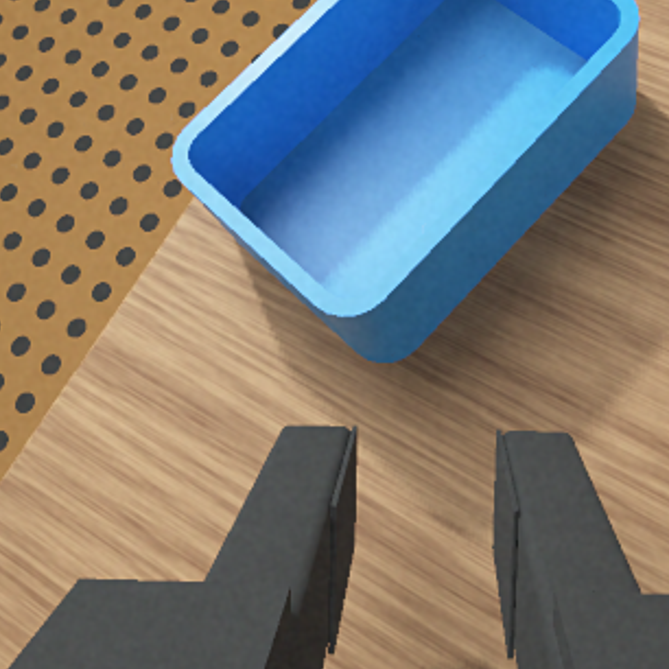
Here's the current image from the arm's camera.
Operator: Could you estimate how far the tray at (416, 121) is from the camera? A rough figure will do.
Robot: 22 centimetres
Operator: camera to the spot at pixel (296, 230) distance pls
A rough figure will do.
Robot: 22 centimetres
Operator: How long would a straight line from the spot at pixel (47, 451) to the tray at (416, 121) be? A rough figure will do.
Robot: 11 centimetres
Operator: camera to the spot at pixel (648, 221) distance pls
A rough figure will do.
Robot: 20 centimetres
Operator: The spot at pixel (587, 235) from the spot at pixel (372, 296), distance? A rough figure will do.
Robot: 6 centimetres
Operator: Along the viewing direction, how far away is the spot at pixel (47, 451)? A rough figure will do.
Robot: 23 centimetres
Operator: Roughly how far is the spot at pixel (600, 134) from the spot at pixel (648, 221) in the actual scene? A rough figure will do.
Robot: 2 centimetres
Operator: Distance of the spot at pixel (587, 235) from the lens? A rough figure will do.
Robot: 21 centimetres
